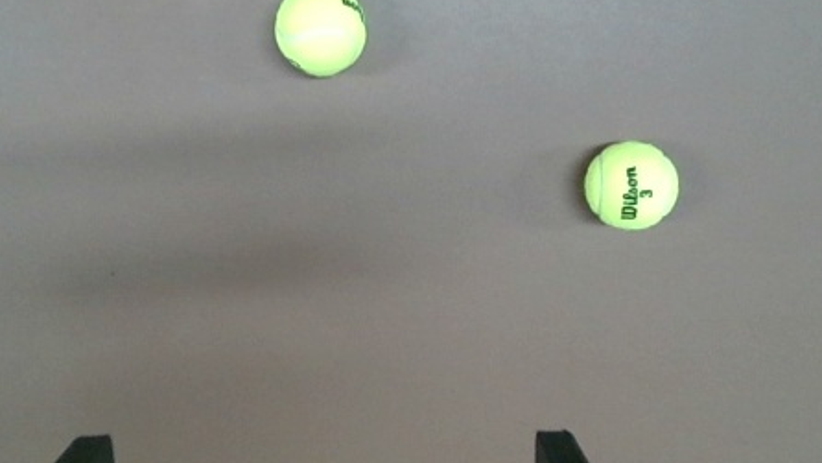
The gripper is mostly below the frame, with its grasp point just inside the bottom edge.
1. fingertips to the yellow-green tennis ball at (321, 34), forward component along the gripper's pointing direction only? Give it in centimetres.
35.6 centimetres.
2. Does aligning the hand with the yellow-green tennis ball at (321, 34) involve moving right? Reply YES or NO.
NO.
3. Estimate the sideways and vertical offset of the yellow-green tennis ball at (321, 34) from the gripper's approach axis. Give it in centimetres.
Left 2.2 centimetres; up 12.6 centimetres.
